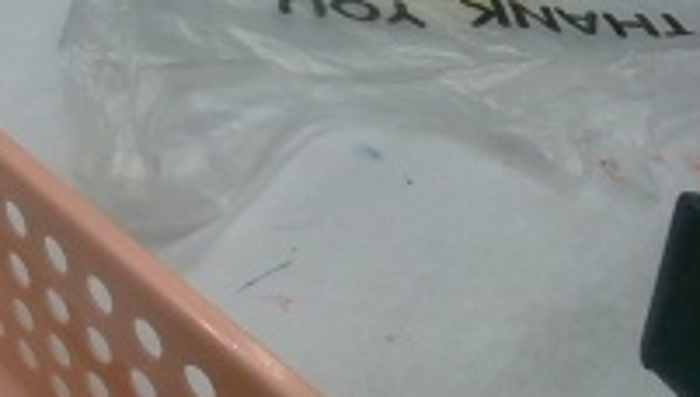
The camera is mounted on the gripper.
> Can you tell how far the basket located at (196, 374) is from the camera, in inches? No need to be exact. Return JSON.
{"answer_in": 5}
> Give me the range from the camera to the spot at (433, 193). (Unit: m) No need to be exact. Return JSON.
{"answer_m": 0.31}
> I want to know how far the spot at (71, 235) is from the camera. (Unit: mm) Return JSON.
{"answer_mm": 147}
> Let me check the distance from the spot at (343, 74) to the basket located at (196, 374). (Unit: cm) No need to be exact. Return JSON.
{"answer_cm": 24}
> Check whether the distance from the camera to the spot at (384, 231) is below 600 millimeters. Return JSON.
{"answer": true}
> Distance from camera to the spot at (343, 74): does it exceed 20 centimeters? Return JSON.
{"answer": true}
